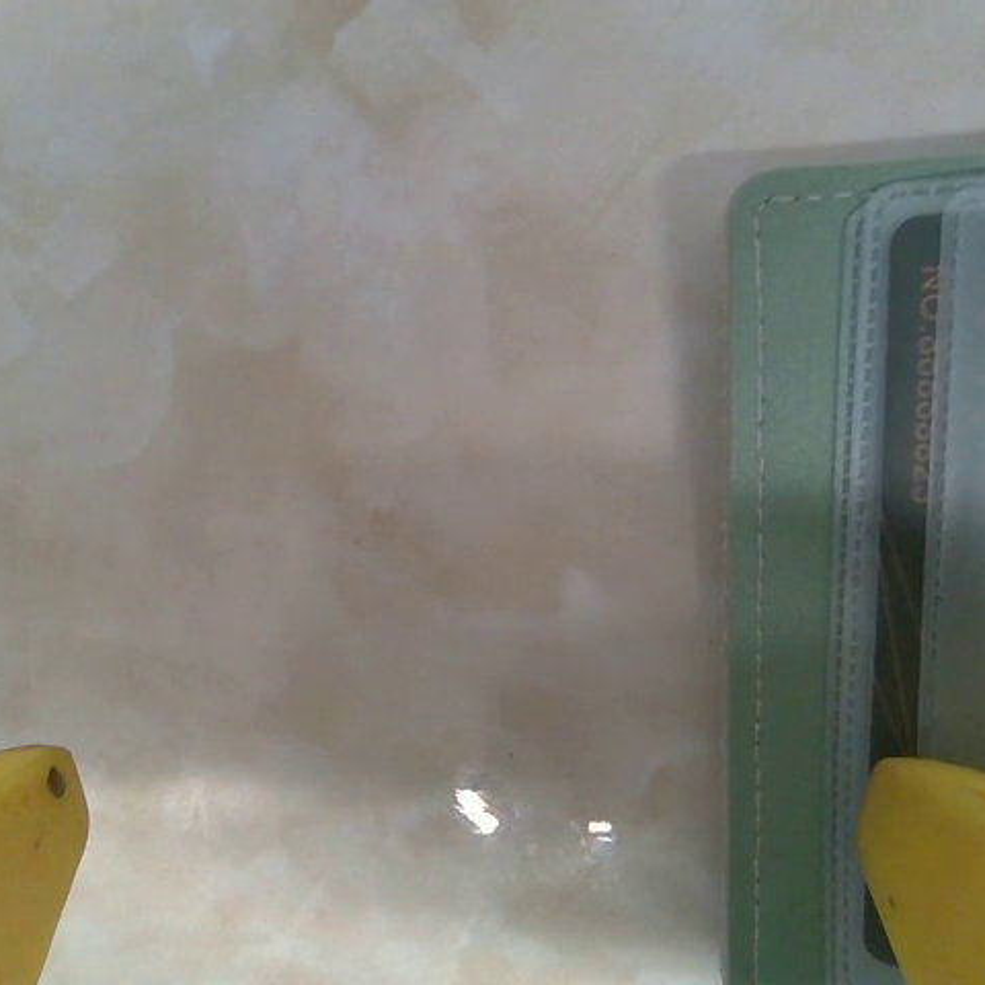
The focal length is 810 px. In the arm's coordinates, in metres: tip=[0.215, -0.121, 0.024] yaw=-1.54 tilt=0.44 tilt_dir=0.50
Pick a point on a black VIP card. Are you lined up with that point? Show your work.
Black VIP card: at (916, 245)
Where the gripper would land: (498, 743)
Gap right in the image ≈ 0.047 m
Gap up in the image ≈ 0.063 m
Image right, in the arm's axes = (cos(yaw), sin(yaw)) = (cos(-1.54), sin(-1.54)) = (0.031, -1.000)
Image up, in the arm's axes = (-sin(yaw), cos(yaw)) = (1.000, 0.031)
Move = gap right * image right + gap up * image up = 0.047 * (0.031, -1.000) + 0.063 * (1.000, 0.031) = (0.064, -0.045) m
Target = tip + move = (0.215, -0.121) + (0.064, -0.045) = (0.279, -0.166) m
Length of the move = sqrt(0.064^2 + (-0.045)^2) = 0.078 m
Lined up (within 0.02 m)? 0.078 >= 0.02, so no
